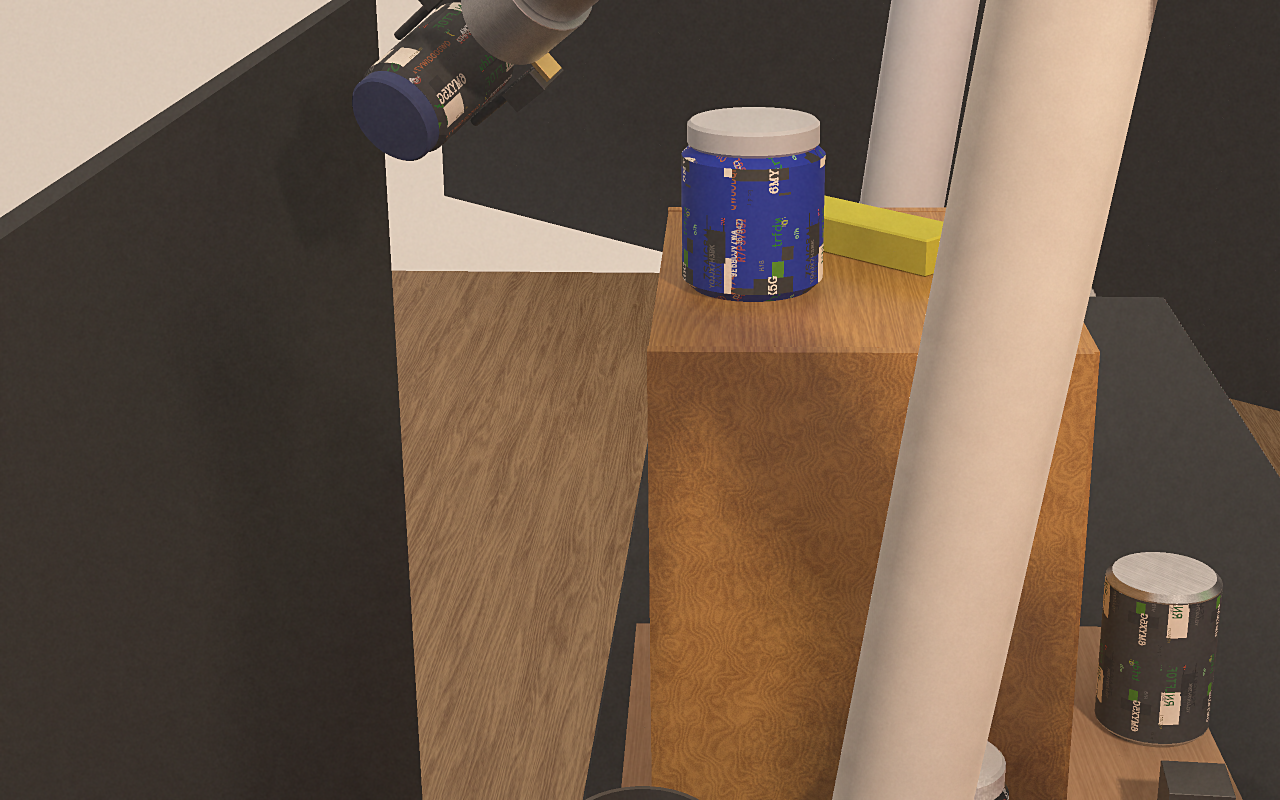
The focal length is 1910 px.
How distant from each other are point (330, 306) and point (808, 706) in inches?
38.84

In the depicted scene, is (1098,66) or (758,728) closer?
(1098,66)

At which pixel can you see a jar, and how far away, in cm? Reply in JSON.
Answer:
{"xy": [753, 204], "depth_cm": 108.8}

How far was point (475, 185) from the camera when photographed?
650.0cm

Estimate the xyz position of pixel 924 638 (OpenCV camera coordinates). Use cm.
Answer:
(11.1, 9.3, 74.4)

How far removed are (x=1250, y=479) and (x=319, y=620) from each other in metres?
0.905

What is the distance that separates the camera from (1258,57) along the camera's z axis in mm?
4349

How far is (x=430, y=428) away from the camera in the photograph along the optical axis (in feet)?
14.739

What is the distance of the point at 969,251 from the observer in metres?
0.687

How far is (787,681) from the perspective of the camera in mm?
1092

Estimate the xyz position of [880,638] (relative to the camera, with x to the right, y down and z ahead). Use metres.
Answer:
(0.095, 0.095, 0.758)

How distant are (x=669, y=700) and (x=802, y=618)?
0.304 feet

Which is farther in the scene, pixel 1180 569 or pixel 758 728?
pixel 1180 569

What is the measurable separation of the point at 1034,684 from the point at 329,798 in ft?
3.519

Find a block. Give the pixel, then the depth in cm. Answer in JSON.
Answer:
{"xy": [881, 236], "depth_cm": 117.3}

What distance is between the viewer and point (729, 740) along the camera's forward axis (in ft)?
3.633

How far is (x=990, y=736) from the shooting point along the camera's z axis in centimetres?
109.8

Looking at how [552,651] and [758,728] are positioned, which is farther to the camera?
[552,651]

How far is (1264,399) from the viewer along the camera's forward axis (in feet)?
14.942
